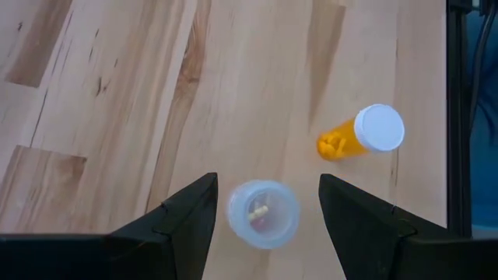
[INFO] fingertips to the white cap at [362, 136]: 6cm.
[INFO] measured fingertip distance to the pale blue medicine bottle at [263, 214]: 8cm.
